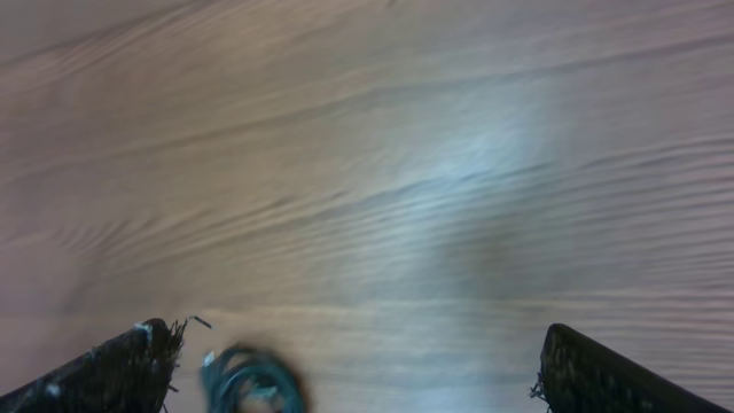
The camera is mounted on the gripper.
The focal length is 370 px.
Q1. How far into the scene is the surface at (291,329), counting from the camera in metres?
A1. 0.416

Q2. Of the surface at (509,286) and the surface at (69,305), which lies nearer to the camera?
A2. surface at (509,286)

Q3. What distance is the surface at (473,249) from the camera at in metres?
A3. 0.360

